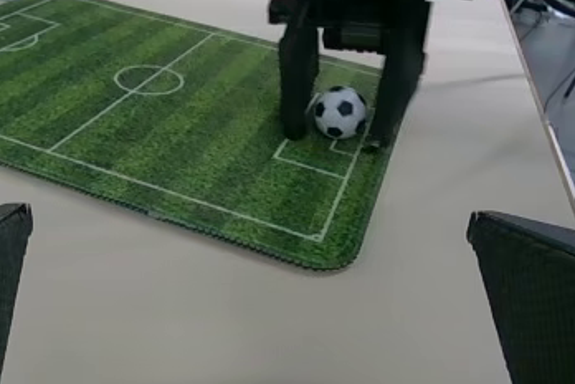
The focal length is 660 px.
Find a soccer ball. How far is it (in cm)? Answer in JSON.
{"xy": [339, 111], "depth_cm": 28.5}
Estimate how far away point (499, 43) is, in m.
0.440
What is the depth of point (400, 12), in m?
0.272
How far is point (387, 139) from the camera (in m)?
0.278
